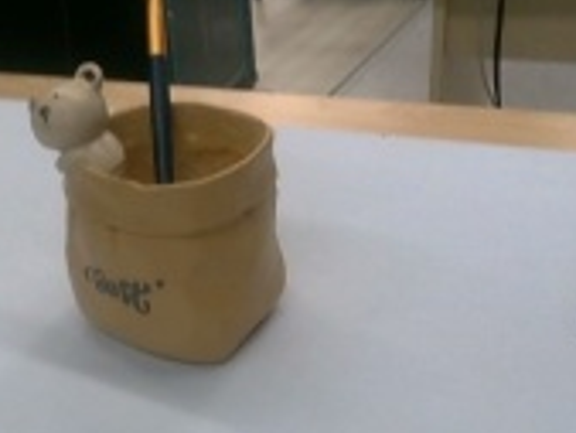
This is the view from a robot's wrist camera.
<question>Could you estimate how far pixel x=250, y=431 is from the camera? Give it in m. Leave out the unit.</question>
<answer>0.244</answer>
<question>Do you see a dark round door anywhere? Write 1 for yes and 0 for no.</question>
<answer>0</answer>
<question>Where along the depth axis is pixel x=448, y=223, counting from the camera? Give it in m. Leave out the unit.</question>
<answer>0.353</answer>
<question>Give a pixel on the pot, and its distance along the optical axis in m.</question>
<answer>x=178, y=247, 0.246 m</answer>
